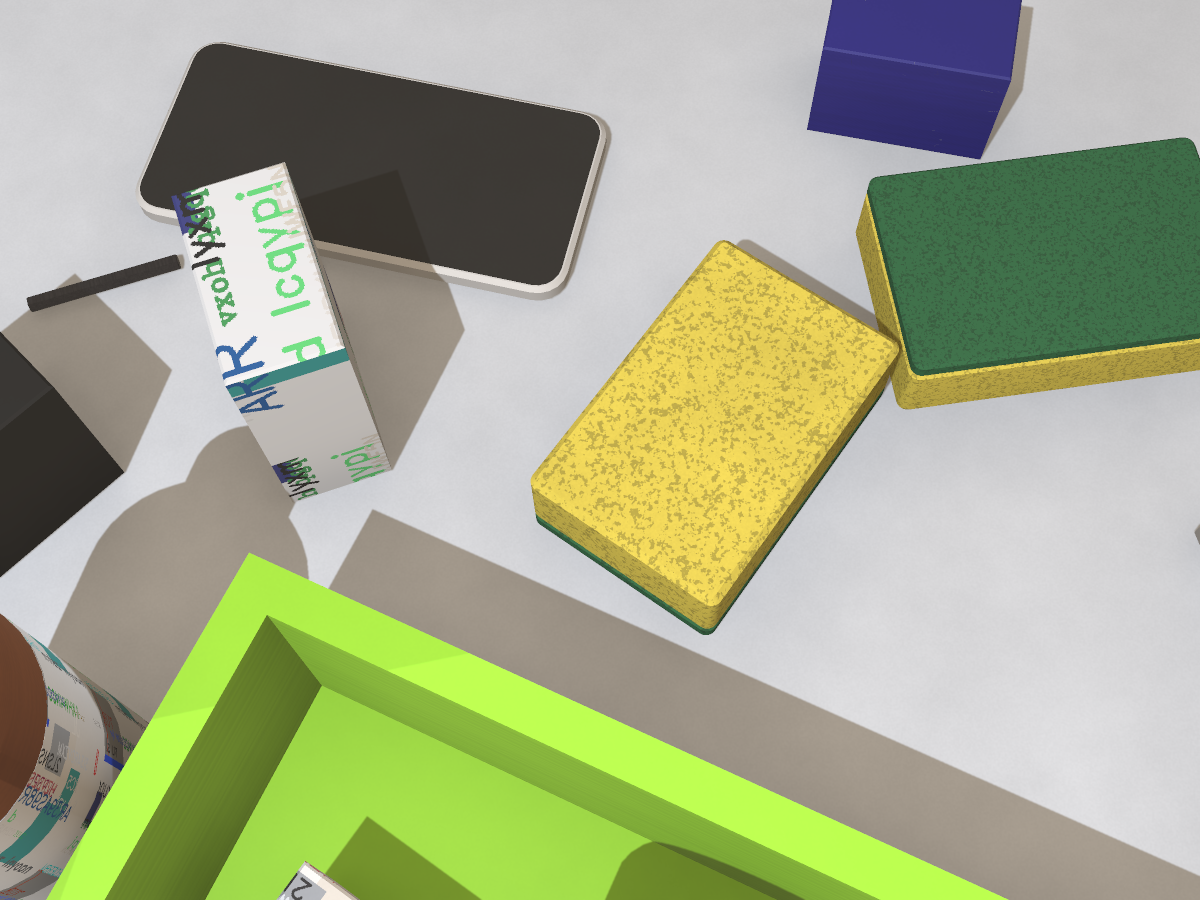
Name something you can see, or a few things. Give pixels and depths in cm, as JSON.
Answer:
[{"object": "block", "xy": [916, 72], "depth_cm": 46.5}, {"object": "phone", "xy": [389, 165], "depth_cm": 49.2}]

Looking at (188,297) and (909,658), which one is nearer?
(909,658)

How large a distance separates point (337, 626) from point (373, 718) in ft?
0.237

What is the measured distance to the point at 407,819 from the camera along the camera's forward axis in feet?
1.358

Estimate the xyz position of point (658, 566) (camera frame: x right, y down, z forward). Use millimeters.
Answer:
(16, 32, 412)

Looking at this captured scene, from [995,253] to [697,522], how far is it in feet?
0.418

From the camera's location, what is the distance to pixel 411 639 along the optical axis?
360 mm

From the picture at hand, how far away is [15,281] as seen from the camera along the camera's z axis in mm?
486

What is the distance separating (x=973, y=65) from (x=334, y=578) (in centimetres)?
25.3

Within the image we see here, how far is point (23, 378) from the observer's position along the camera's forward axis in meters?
0.402

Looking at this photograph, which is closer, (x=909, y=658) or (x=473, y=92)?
(x=909, y=658)

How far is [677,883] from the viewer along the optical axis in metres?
0.406

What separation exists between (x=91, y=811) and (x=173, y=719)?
1.08 inches

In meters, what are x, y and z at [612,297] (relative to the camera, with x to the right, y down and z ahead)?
(0.004, -0.050, 0.481)

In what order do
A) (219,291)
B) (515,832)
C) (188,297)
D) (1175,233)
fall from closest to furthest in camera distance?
1. (219,291)
2. (515,832)
3. (1175,233)
4. (188,297)

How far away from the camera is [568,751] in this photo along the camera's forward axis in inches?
13.73

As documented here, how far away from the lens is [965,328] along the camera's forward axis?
0.440 m

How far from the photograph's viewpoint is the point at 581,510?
1.370 ft
